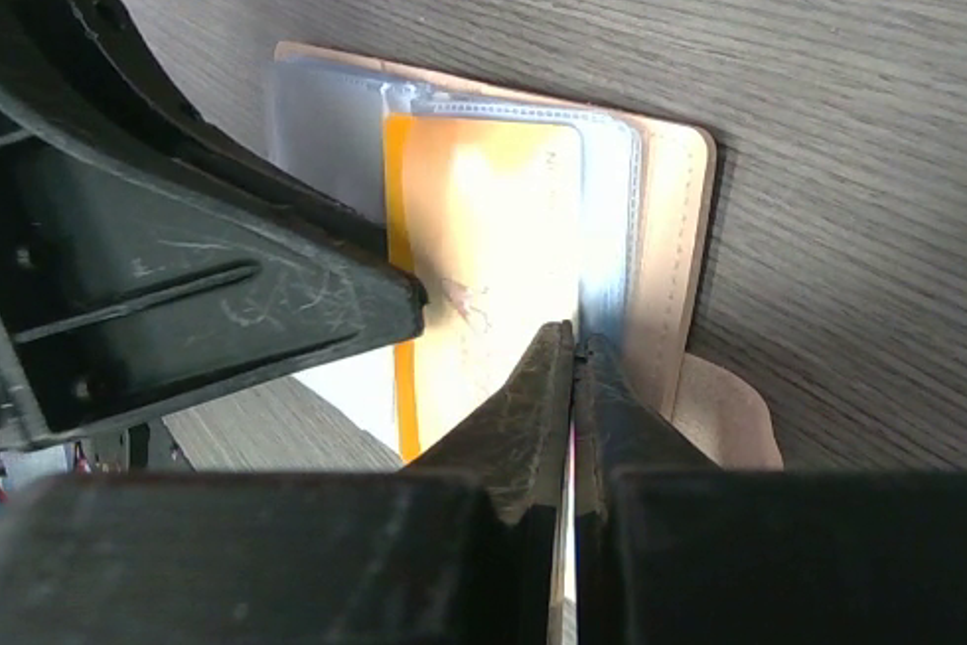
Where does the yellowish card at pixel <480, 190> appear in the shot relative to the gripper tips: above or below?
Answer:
In the shot, the yellowish card at pixel <480, 190> is above the gripper tips.
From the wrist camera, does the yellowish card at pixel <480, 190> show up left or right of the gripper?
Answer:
The yellowish card at pixel <480, 190>? left.
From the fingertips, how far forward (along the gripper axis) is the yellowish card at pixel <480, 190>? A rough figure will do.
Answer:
That'd be 0.03 metres.
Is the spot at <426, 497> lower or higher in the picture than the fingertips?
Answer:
In the picture, the spot at <426, 497> appears lower than the fingertips.
